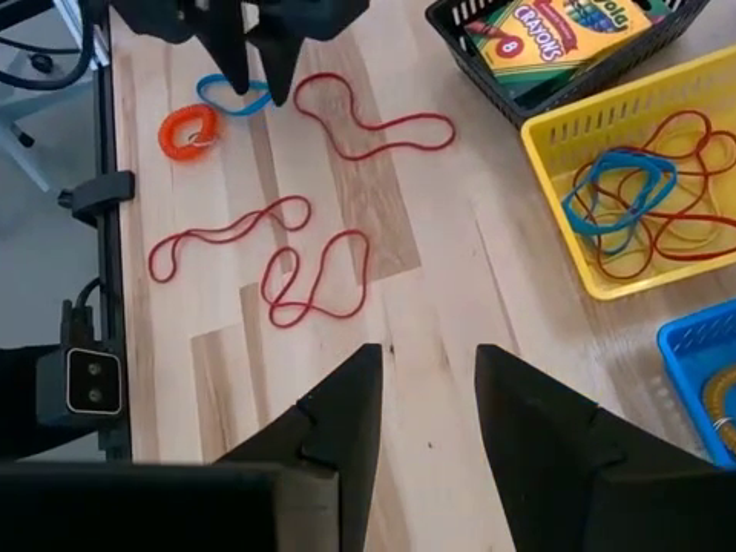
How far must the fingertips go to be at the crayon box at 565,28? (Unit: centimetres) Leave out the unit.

30.0

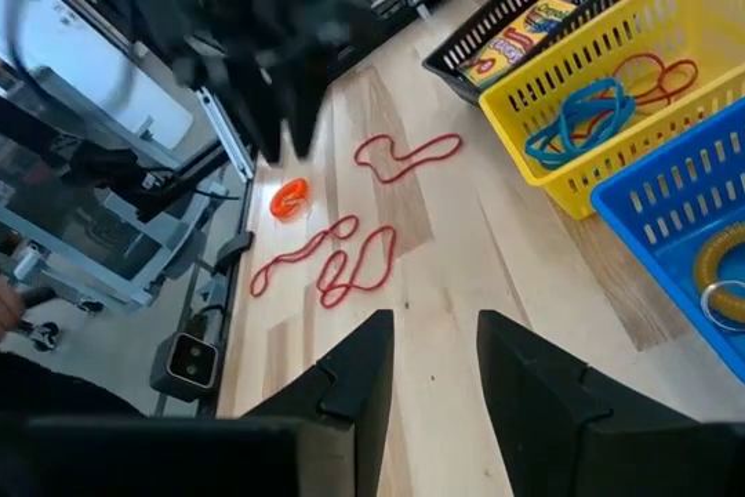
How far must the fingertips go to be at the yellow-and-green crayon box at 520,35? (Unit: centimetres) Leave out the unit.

34.8

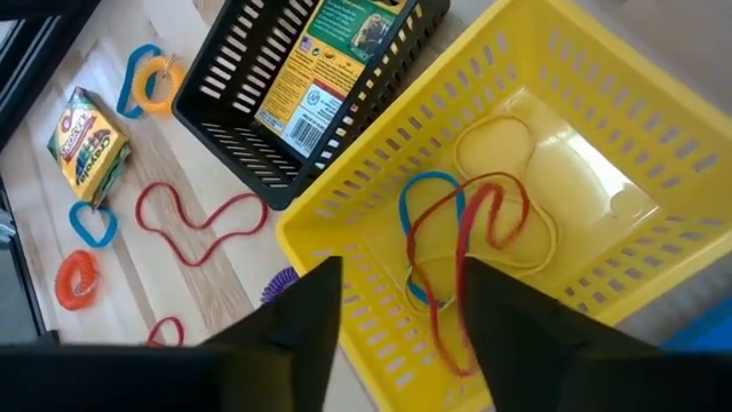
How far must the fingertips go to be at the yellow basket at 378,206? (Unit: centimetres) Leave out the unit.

10.3

